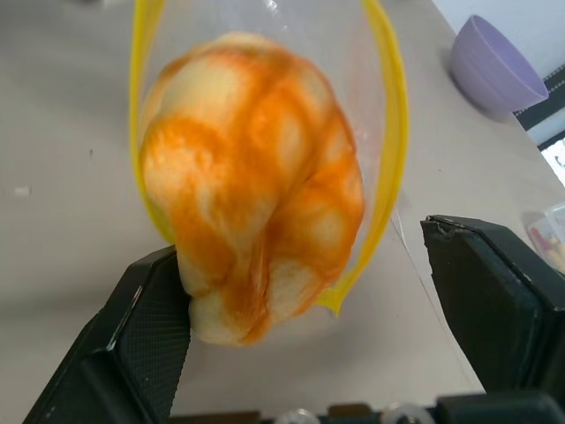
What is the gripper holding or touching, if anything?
Possibly touching the lumpy orange and cream item with its left jaw, but not clearly gripping it
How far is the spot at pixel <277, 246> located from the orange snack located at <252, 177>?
That's roughly 0.8 inches.
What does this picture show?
A gripper's dark jaws are near a lumpy orange and cream item in a clear bag with yellow edges, above a pale surface with a purple bowl-like container in the background.
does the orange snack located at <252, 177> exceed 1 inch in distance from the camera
Yes.
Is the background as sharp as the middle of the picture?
No, the background looks softer and blurrier than the middle.
